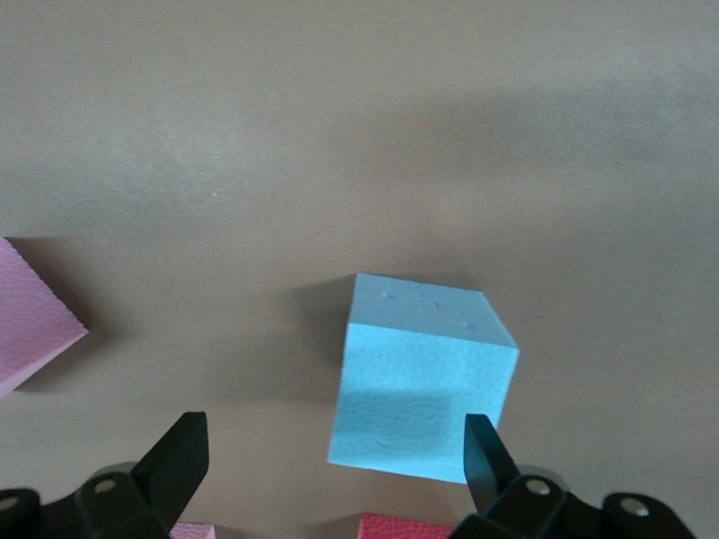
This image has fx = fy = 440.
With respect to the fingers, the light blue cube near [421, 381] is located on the right.
